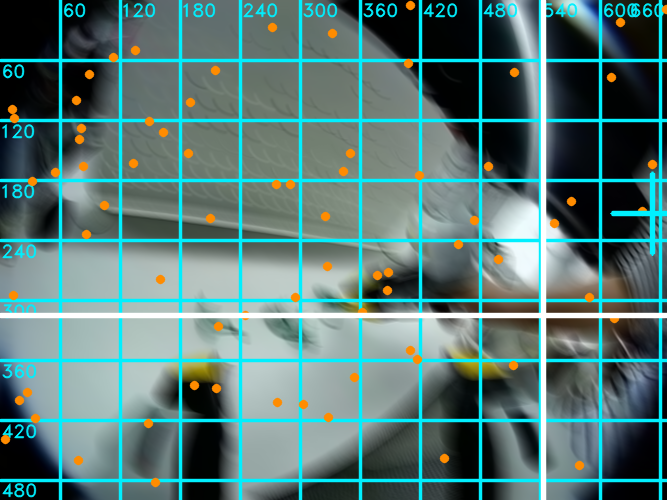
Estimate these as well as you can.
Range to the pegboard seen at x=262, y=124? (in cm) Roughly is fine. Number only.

26

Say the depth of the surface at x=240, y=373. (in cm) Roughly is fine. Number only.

18

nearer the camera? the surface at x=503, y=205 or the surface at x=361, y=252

surface at x=361, y=252

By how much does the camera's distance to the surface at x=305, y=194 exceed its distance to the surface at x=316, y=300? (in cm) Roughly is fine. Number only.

6

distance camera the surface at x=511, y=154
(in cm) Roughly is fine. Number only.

293

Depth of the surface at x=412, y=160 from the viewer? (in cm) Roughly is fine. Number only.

43

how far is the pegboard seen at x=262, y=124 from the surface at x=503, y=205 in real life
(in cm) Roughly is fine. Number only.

547

